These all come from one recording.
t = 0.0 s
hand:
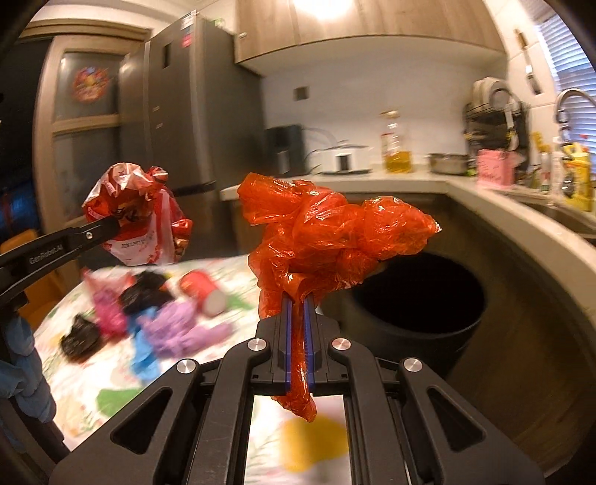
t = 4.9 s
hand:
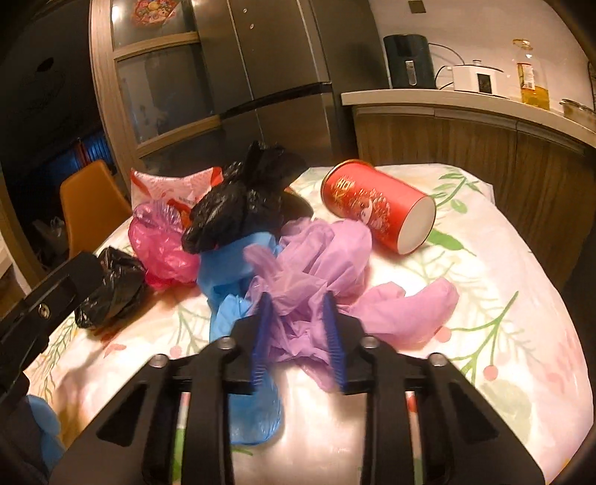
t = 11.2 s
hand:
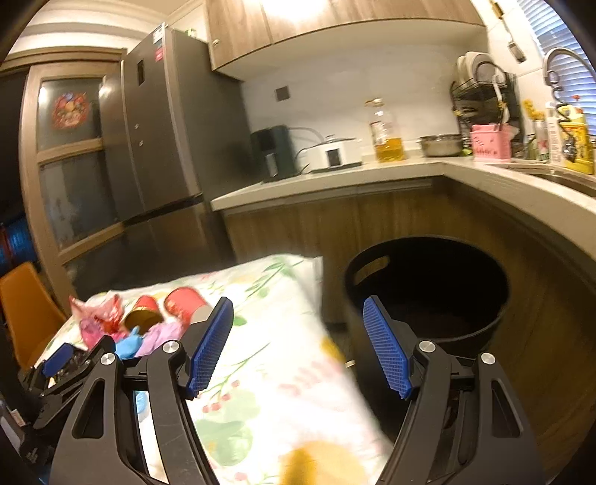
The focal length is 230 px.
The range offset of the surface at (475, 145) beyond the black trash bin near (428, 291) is 24.0 centimetres.
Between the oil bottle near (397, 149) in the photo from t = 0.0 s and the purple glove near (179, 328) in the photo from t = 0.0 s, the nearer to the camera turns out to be the purple glove.
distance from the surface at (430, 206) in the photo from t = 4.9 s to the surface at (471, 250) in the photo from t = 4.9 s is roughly 7.3 centimetres
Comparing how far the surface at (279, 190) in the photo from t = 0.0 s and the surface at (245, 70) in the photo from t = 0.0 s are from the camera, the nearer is the surface at (279, 190) in the photo from t = 0.0 s.
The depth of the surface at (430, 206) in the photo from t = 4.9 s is 15.8 centimetres.
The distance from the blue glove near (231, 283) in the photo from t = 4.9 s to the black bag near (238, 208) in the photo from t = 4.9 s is 4.7 centimetres.
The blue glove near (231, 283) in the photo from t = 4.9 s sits 14.0 centimetres from the camera.
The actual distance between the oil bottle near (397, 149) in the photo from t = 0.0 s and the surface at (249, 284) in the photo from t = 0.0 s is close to 99.1 centimetres.
